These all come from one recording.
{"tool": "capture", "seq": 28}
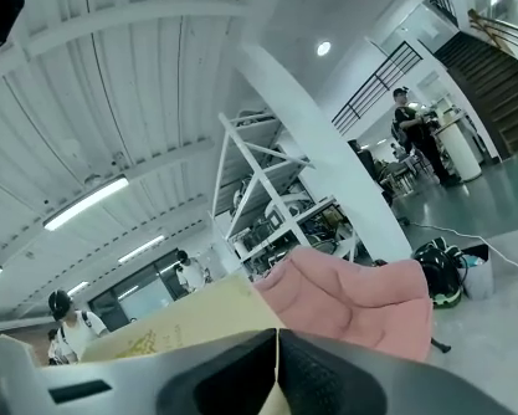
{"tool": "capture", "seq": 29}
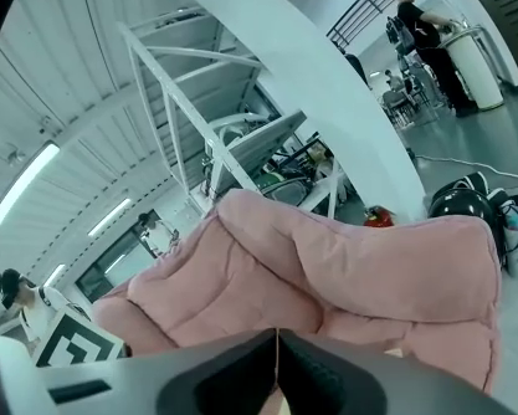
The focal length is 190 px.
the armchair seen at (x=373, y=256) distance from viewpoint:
29 centimetres.
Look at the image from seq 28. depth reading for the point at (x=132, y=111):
181 centimetres.
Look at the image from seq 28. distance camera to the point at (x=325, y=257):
99 centimetres.
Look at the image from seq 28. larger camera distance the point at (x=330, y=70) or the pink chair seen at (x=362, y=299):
The point at (x=330, y=70).
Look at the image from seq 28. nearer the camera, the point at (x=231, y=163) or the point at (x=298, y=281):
The point at (x=298, y=281).
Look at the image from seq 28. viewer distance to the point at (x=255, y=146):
142 centimetres.
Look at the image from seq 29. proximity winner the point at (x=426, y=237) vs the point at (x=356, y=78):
The point at (x=426, y=237).
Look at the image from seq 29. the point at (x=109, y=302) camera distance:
44 centimetres.
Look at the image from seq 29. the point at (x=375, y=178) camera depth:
76 centimetres.
